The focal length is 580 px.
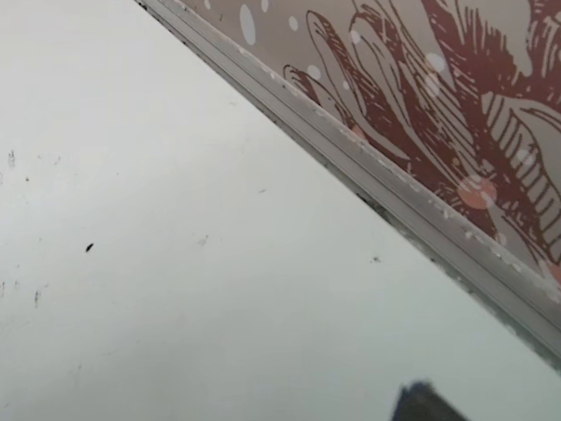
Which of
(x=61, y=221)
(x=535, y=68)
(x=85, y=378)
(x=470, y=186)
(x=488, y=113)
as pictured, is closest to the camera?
(x=85, y=378)

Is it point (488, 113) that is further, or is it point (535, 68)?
point (488, 113)

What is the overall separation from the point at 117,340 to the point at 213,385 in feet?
0.129

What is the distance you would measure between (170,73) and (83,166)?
0.301ft

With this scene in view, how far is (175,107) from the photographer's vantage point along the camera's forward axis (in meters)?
0.332

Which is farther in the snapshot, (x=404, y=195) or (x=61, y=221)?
(x=404, y=195)

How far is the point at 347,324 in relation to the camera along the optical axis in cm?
25.7

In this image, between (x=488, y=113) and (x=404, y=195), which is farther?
(x=404, y=195)

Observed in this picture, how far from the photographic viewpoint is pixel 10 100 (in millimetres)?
321

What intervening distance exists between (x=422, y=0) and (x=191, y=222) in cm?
16.1

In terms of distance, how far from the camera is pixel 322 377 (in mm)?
241

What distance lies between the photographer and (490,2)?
29.4 centimetres

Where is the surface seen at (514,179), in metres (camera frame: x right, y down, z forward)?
(0.107, -0.018, 0.333)

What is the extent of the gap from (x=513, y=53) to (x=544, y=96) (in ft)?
0.070

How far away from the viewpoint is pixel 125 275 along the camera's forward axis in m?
0.255

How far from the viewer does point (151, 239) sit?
0.270 metres

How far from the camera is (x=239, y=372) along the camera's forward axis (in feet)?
0.774

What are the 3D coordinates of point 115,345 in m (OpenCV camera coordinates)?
(-0.065, 0.049, 0.233)

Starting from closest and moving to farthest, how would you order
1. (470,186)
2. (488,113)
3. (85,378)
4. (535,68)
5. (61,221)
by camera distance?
(85,378), (61,221), (535,68), (488,113), (470,186)

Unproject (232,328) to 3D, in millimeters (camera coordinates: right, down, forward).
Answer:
(-21, 42, 247)

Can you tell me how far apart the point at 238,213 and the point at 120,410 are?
102 mm

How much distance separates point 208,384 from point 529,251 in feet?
0.623

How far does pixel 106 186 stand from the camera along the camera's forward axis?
0.286m
